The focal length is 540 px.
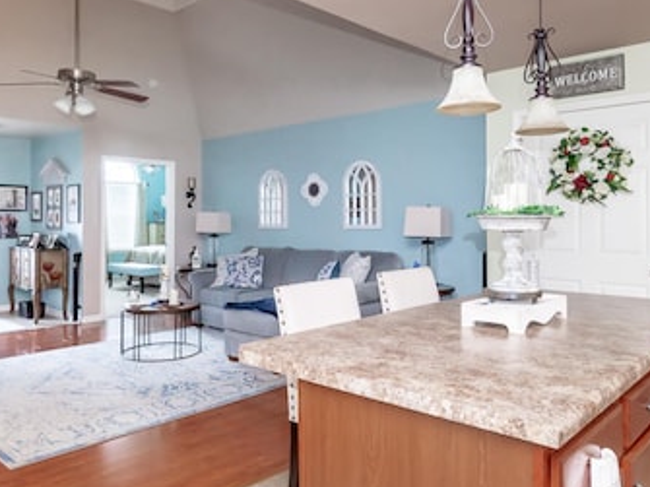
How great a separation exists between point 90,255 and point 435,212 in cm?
431

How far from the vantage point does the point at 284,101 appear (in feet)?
22.0

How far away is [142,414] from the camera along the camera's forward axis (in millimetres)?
3602

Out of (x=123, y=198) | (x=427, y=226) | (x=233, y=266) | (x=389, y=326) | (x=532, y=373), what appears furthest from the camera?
(x=123, y=198)

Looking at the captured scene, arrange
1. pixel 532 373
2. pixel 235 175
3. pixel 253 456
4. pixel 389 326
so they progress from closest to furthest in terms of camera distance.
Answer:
1. pixel 532 373
2. pixel 389 326
3. pixel 253 456
4. pixel 235 175

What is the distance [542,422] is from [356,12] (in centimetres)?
261

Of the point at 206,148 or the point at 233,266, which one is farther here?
the point at 206,148

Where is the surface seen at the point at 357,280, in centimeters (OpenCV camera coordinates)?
(33, 37, 573)

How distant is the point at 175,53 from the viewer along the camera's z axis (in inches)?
280

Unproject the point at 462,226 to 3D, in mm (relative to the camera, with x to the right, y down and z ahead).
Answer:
(1366, -189, 5452)

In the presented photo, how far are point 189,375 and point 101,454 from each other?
1.51 metres

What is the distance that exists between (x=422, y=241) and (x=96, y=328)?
392 centimetres

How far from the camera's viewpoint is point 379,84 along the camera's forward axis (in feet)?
19.0

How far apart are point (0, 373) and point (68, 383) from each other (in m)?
0.72

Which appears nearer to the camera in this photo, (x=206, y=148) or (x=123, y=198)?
(x=206, y=148)

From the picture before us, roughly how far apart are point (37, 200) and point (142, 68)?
2512 mm

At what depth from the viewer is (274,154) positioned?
7.23 metres

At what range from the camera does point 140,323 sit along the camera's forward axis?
249 inches

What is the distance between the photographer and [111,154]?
6.90 metres

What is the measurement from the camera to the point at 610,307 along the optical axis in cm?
231

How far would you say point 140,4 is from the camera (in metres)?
6.40

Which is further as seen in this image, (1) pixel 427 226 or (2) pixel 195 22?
(2) pixel 195 22

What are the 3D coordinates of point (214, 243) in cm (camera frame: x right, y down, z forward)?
(-170, -2, 814)
